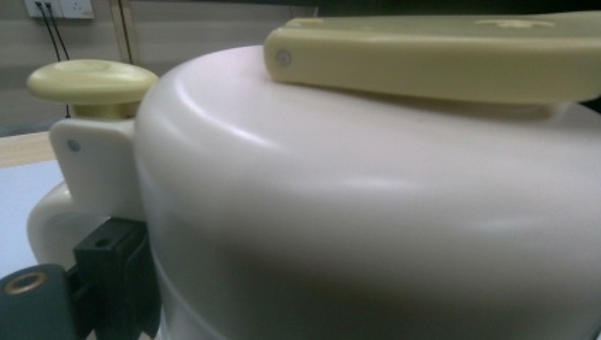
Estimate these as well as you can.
Let me check the distance from the surface at 115,26 to the surface at 48,46. Use millimeters.
Approximately 220 mm.
How far into the scene is the surface at 68,48, counting from the camera in millimeters?
About 1058 mm from the camera.
Estimate depth: the surface at 23,261. Use millimeters.
It's roughly 170 mm from the lens.
The surface at 3,227 or the surface at 30,101: which one is farther away from the camera?
The surface at 30,101, by depth.
Next: the surface at 29,160 or the surface at 115,26, which is closer to the camera?
The surface at 29,160 is nearer.
How far apart, point to point, are the surface at 30,101 and the surface at 3,227 in millimeters?
Somewhere around 1196 mm.
